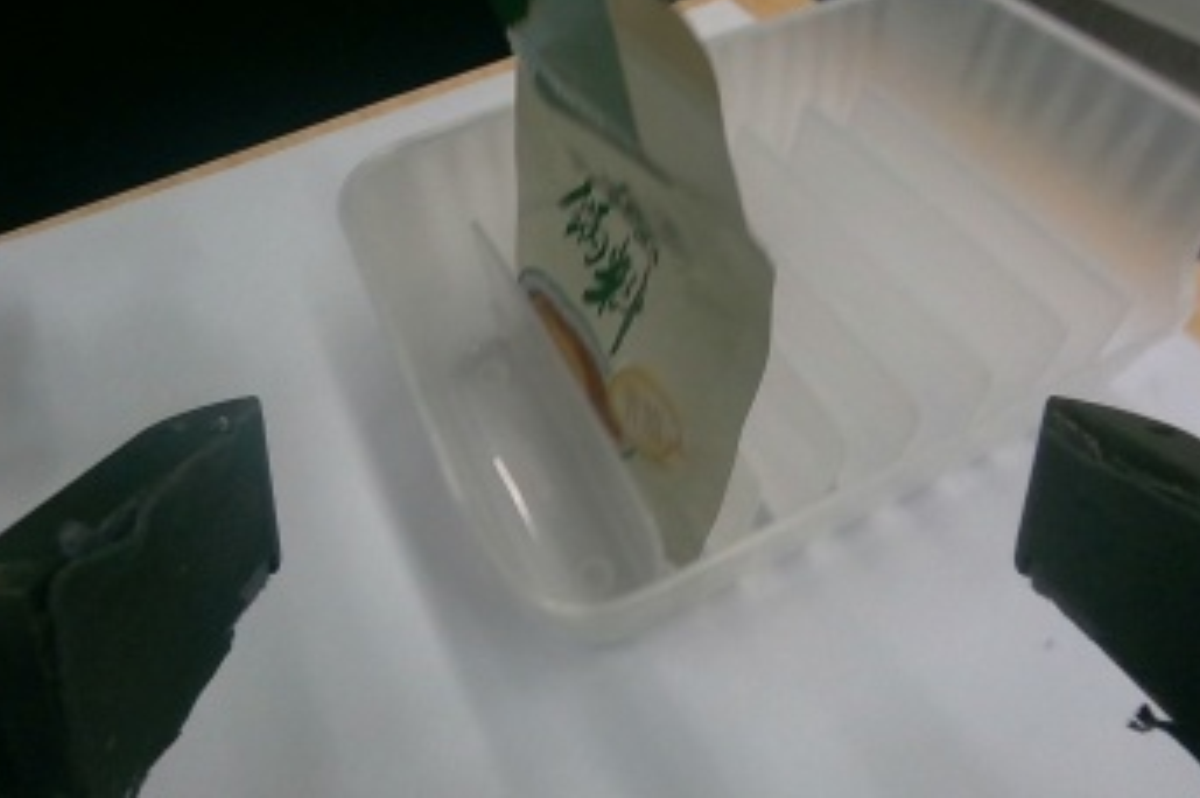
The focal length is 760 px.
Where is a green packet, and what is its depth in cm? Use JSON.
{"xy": [645, 267], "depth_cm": 18.1}
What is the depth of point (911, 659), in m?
0.219
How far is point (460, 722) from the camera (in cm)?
21.8
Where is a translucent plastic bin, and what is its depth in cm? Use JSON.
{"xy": [921, 71], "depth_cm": 28.5}
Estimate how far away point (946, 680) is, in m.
0.215
